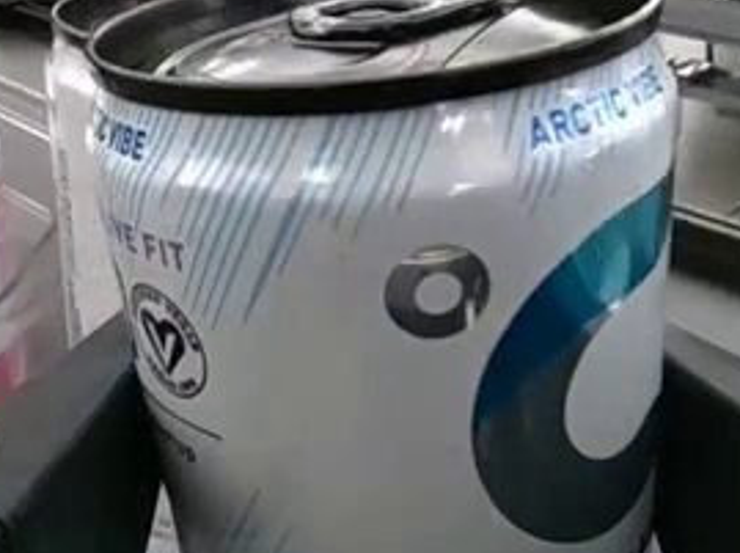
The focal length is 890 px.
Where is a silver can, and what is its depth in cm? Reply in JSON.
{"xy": [403, 331], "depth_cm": 6.9}
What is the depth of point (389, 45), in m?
0.084
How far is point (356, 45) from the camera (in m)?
0.085
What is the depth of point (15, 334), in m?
0.230
